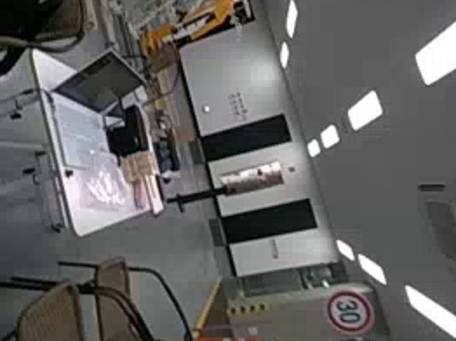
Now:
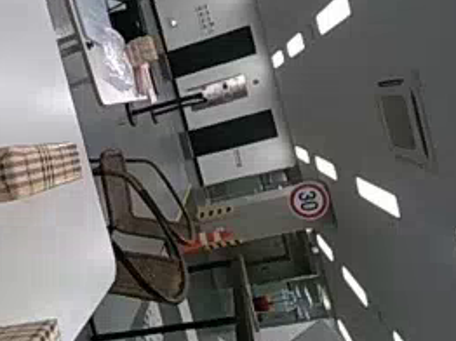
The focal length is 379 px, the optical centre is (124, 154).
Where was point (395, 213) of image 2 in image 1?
out of view
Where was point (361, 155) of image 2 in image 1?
[409, 263]
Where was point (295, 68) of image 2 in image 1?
[331, 160]
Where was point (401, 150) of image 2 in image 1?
[453, 263]
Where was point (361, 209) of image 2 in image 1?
[416, 325]
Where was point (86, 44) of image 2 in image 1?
[64, 172]
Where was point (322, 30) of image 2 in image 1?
[355, 126]
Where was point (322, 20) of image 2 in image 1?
[354, 116]
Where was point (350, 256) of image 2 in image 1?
out of view
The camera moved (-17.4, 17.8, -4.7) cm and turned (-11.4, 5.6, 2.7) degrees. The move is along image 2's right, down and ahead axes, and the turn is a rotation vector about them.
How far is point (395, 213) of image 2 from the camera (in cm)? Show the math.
Match in image 1: out of view, so can't triangulate
Depth by eye: about 447.7 cm
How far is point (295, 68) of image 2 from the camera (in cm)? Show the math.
Match in image 1: (331, 160)
Lens distortion: small
With the camera's turn undone = (331, 160) rotated by (11.4, -5.6, -2.7) degrees = (287, 77)
Disparity in y = 77 - 68 = 9 px, too small to triangulate
Depth by eye: about 769.4 cm
